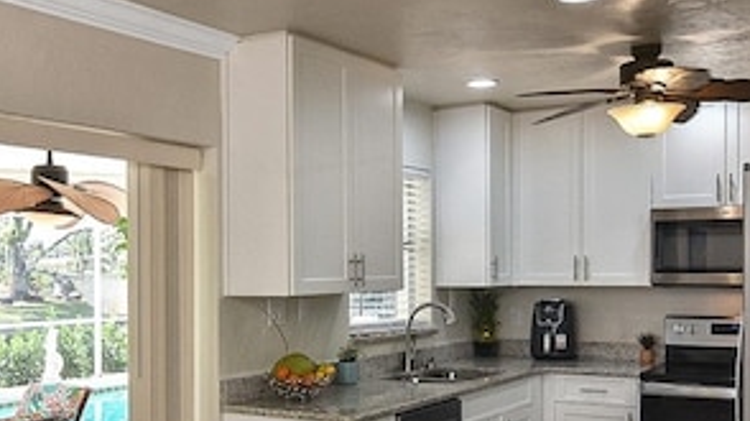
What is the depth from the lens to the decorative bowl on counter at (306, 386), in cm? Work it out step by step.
Edges: (270, 389), (335, 377)
Real span parallel to the image plane ≈ 29.0 cm
Span in pixels = √((335 − 270)² + (389 − 377)²) = 66 px
Focal length ≈ 1000 px
Depth = focal length × real span / span in pixels = 1000 × 29.0 / 66 = 439.4 cm
